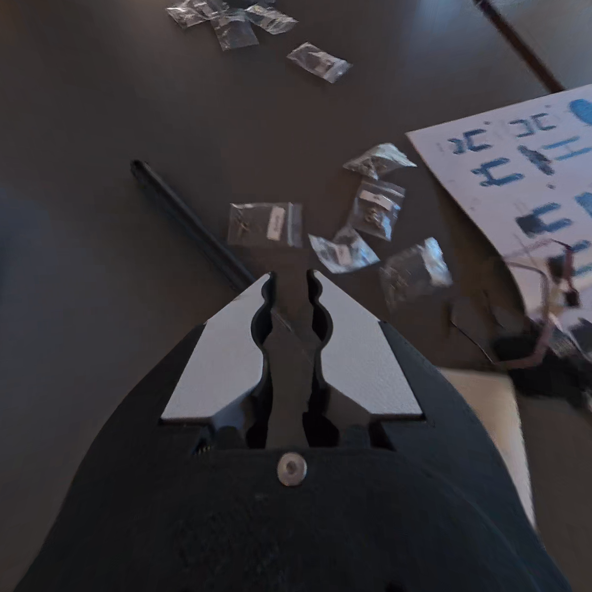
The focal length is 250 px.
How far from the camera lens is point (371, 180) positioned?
0.762ft

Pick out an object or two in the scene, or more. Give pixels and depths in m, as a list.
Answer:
- rod [189, 221]: 0.194 m

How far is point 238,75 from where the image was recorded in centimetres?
26.3

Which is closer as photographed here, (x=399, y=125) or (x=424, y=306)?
(x=424, y=306)

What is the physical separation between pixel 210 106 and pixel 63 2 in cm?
22.8

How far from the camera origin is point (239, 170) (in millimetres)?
227

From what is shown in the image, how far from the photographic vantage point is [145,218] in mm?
206

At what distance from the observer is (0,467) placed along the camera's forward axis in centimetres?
14.8

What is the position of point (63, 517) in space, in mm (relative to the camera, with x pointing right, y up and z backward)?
(-44, -42, -47)

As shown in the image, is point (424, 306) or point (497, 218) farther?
point (497, 218)

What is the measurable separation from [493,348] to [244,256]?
20.8cm

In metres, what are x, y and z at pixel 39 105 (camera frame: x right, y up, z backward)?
(-0.241, 0.178, -0.233)

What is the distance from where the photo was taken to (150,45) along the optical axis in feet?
0.880

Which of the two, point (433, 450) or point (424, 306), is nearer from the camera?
point (433, 450)

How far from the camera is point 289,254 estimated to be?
205mm

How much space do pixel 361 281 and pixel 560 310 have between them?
16.5 centimetres

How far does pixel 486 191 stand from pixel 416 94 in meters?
0.137

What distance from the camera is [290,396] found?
0.172m
